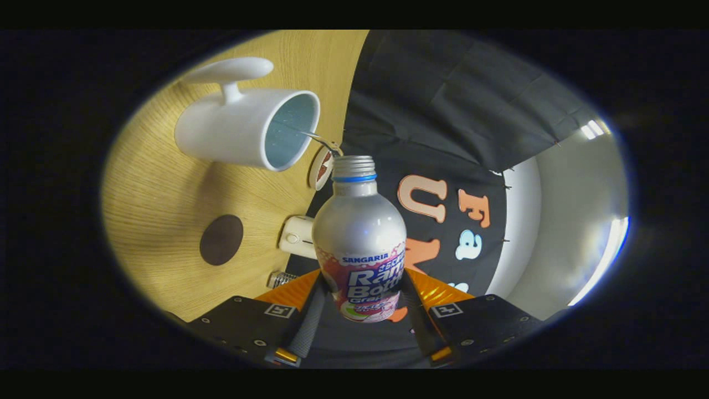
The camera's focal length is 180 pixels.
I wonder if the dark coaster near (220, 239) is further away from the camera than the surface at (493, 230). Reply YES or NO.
NO
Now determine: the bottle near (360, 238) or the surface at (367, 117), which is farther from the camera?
the surface at (367, 117)
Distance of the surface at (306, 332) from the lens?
7.1 centimetres
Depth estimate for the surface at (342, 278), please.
10.8 centimetres
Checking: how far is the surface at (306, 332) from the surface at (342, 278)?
4.7 centimetres
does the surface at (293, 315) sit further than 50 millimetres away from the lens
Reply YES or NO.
YES
